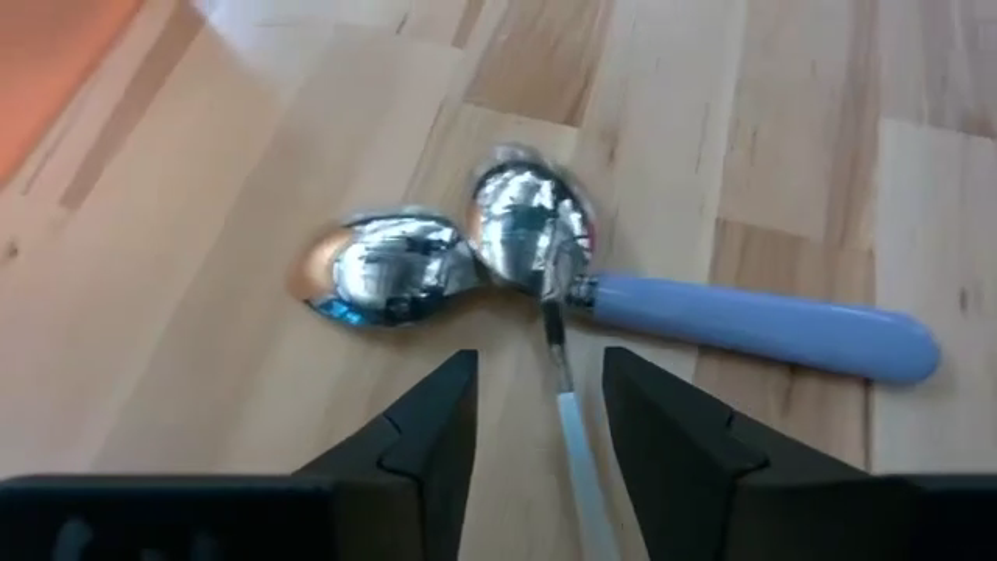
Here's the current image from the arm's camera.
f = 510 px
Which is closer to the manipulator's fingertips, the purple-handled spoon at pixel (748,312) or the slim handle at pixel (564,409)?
the slim handle

